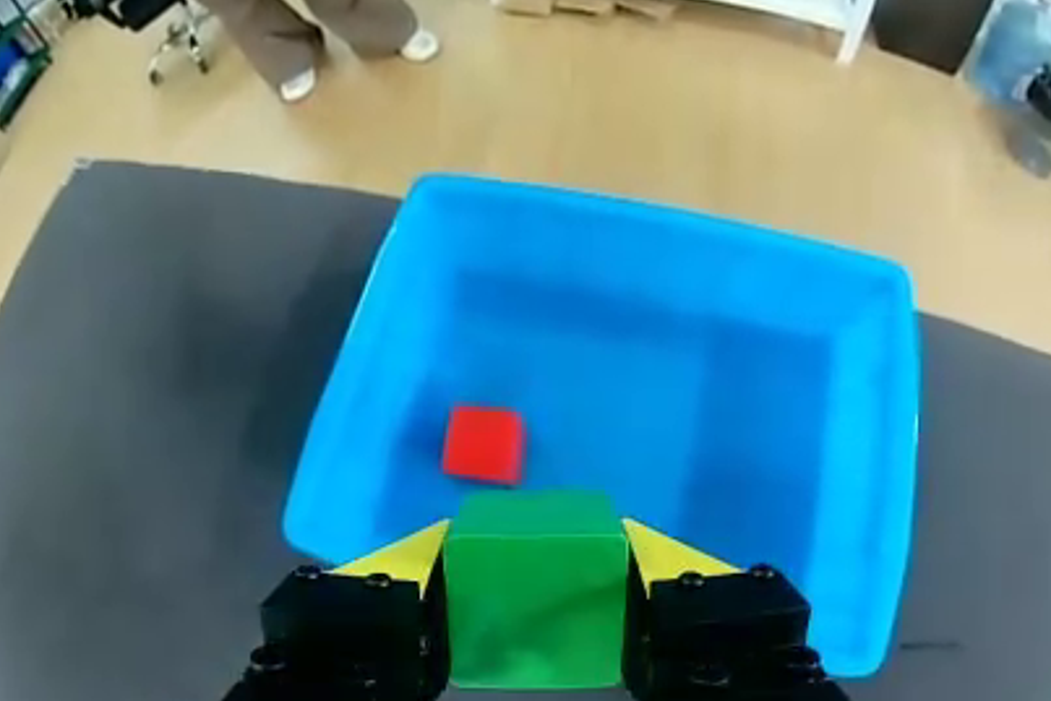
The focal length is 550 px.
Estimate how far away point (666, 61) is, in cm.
136.1
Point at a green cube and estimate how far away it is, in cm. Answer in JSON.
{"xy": [535, 558], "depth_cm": 9.4}
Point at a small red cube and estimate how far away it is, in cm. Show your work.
Location: (483, 439)
Edge pixels: (448, 440), (523, 449)
Size in the image = √((523 − 448)² + (449 − 440)²) = 76 px
True size ≈ 3.2 cm
Depth = focal length × true size ÷ size in the image = 550 × 3.2 ÷ 76 = 23.2 cm
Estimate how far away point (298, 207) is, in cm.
33.3
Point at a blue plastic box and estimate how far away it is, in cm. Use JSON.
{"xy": [702, 368], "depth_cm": 26.3}
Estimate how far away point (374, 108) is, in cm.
138.8
